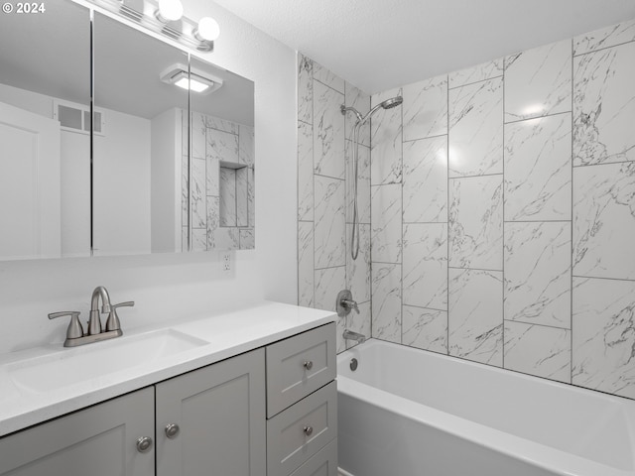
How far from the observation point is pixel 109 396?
80cm

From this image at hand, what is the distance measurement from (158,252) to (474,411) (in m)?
2.07

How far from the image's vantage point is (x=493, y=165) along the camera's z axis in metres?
2.14

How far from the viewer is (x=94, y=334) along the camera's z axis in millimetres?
1146

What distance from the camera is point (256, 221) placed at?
1807 millimetres

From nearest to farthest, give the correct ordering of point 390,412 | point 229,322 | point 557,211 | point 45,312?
point 45,312
point 229,322
point 390,412
point 557,211

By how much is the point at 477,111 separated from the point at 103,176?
2128 millimetres

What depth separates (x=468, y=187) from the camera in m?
2.23

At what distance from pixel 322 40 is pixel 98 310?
5.69 feet

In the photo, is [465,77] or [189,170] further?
[465,77]

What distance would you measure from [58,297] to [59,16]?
2.98 ft

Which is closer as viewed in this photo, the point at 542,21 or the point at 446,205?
the point at 542,21

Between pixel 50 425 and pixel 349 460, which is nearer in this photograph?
pixel 50 425

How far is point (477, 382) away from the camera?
84.9 inches

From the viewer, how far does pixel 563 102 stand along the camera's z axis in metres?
1.92

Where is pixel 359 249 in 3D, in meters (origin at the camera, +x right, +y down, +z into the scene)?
(0.32, 0.09, 2.57)

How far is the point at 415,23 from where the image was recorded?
176 centimetres

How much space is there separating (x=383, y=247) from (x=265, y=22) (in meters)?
1.66

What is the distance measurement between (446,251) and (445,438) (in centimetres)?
120

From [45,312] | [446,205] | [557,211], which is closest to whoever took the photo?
[45,312]

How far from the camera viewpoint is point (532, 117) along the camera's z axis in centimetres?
200

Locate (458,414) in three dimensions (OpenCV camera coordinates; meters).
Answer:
(0.91, 1.13, 2.19)

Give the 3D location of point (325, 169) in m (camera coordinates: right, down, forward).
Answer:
(0.06, -0.46, 2.26)
